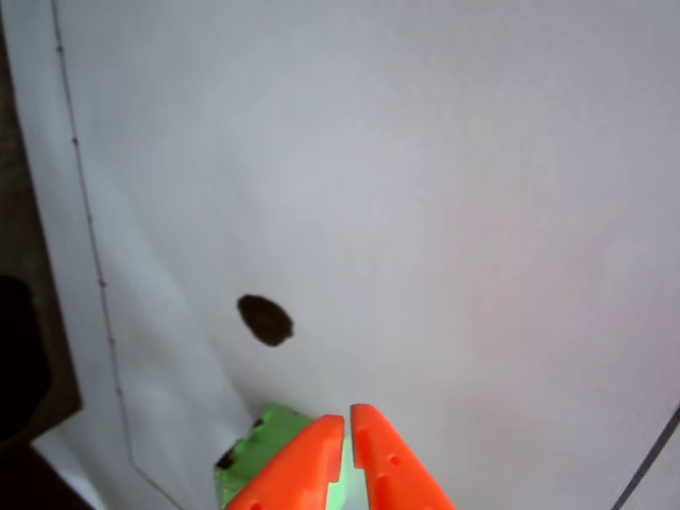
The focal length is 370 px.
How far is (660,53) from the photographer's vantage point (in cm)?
6.9

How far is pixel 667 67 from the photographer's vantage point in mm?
69

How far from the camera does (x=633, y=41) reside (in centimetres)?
7.0

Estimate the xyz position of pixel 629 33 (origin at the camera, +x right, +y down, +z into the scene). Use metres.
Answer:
(0.057, -0.044, 0.070)

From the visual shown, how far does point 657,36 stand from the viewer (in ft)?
0.22

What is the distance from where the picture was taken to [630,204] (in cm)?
8.0

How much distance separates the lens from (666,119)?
72 millimetres

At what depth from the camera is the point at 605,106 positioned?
0.08 metres

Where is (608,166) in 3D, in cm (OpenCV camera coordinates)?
(5.9, -2.0, 8.0)

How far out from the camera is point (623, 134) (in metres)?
0.08

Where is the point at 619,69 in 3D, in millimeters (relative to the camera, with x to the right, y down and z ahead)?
(57, -38, 73)

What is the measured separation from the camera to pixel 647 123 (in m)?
0.07
